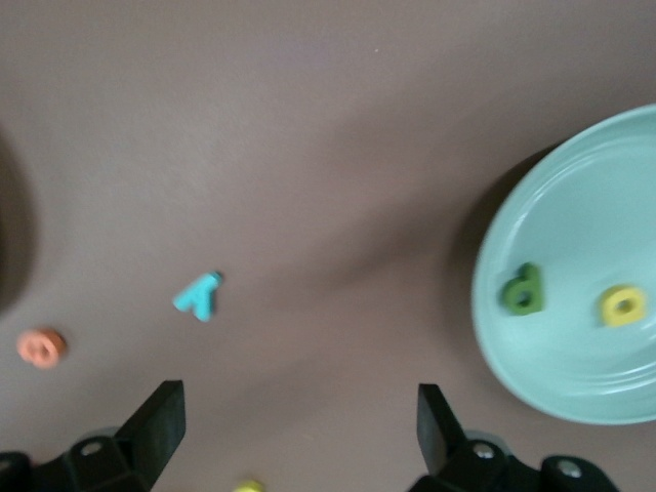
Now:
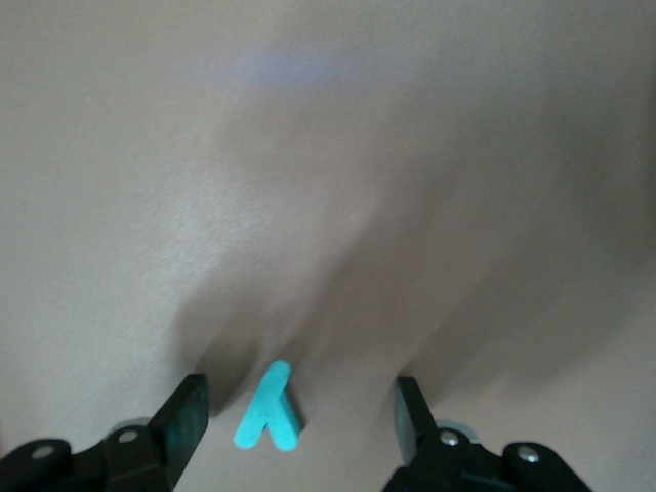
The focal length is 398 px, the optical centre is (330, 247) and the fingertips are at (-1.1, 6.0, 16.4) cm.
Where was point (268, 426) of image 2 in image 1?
[195, 304]
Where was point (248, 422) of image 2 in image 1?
[186, 297]
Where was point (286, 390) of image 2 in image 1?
[212, 293]
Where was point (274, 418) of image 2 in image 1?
[201, 302]
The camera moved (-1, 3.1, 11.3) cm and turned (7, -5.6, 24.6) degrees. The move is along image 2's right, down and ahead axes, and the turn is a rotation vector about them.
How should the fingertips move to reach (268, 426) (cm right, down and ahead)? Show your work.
Match in image 1: (195, 304)
Lens distortion: small
With the camera's turn undone = (195, 304) rotated by (-7, 5.6, -24.6) degrees = (279, 395)
Parallax in y = 395 − 426 = -31 px
Pixels from centre = 395 − 247 = 148 px
Depth = (focal length × move down − pixels from centre × move ahead) ÷ parallax = (398 × 3.1 − 148 × 11.3) ÷ (-31) = (1233.8 − 1672.4) ÷ (-31) = -438.6 ÷ (-31) = 14.1 cm
Right of the camera = (x − centre x) × depth ÷ focal length = (268 − 330) × 14.1 ÷ 398 = -2.2 cm
Down from the camera = (y − centre y) × depth ÷ focal length = (426 − 247) × 14.1 ÷ 398 = 6.3 cm
Offset = (right, down, depth) − fingertips = (-2.2, 6.3, 14.1) − (-1.1, 6.0, 16.4) = (-1.1, 0.3, -2.3) cm
Would the fingertips close on that exact spot? yes
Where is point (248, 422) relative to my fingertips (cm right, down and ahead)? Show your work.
Match in image 1: (186, 297)
Lens distortion: small
With the camera's turn undone = (186, 297) rotated by (-7, 5.6, -24.6) degrees = (268, 392)
Parallax in y = 392 − 422 = -30 px
Pixels from centre = 392 − 247 = 145 px
Depth = (focal length × move down − pixels from centre × move ahead) ÷ parallax = (398 × 3.1 − 145 × 11.3) ÷ (-30) = (1233.8 − 1638.5) ÷ (-30) = -404.7 ÷ (-30) = 13.5 cm
Right of the camera = (x − centre x) × depth ÷ focal length = (248 − 330) × 13.5 ÷ 398 = -2.8 cm
Down from the camera = (y − centre y) × depth ÷ focal length = (422 − 247) × 13.5 ÷ 398 = 5.9 cm
Offset = (right, down, depth) − fingertips = (-2.8, 5.9, 13.5) − (-1.1, 6.0, 16.4) = (-1.7, -0.1, -2.9) cm
Would the fingertips close on that exact spot? maybe
